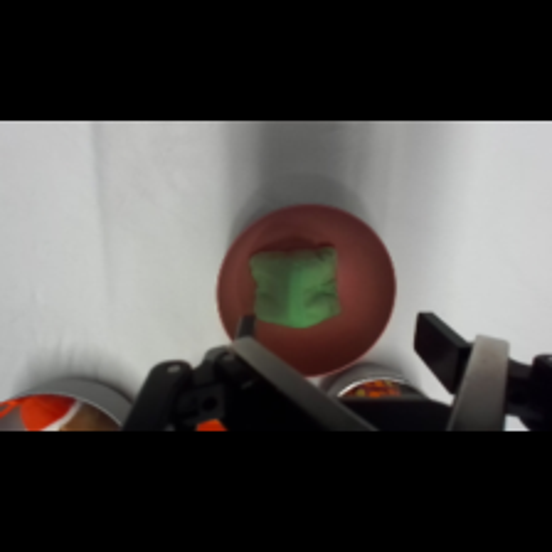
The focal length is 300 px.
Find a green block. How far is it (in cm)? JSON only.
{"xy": [294, 287], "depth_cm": 32.3}
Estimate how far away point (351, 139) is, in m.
0.316
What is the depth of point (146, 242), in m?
0.330
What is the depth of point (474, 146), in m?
0.324
